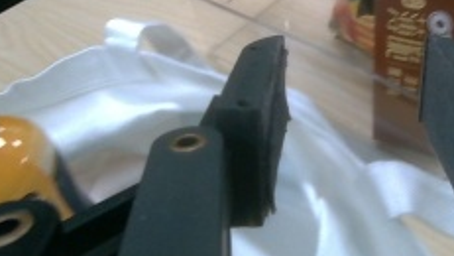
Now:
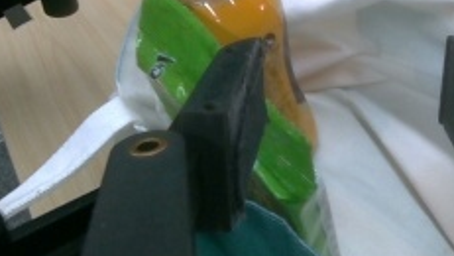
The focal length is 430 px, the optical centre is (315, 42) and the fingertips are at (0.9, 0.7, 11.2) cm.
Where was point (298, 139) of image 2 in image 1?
out of view
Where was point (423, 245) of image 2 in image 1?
out of view
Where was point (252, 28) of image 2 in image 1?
[7, 189]
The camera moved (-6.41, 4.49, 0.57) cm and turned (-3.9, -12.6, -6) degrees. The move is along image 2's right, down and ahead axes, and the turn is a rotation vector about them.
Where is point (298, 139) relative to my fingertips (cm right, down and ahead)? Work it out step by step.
Match in image 1: out of view, so can't triangulate
Depth by eye ≈ 11.7 cm
Right of the camera = (x - centre x) × depth / focal length = (298 - 315) × 11.7 / 430 = -0.5 cm
Down from the camera = (y - centre y) × depth / focal length = (139 - 42) × 11.7 / 430 = 2.6 cm
From the fingertips = (right, down, depth) - fingertips = (-0.5, 2.6, 11.7) - (0.9, 0.7, 11.2) = (-1.4, 1.9, 0.5) cm
Between the fingers? no
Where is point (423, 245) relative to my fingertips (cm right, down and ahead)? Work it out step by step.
Match in image 1: out of view, so can't triangulate
Depth by eye ≈ 23.7 cm
Right of the camera = (x - centre x) × depth / focal length = (423 - 315) × 23.7 / 430 = 6.0 cm
Down from the camera = (y - centre y) × depth / focal length = (245 - 42) × 23.7 / 430 = 11.2 cm
From the fingertips = (right, down, depth) - fingertips = (6.0, 11.2, 23.7) - (0.9, 0.7, 11.2) = (5.1, 10.5, 12.5) cm
Between the fingers? no
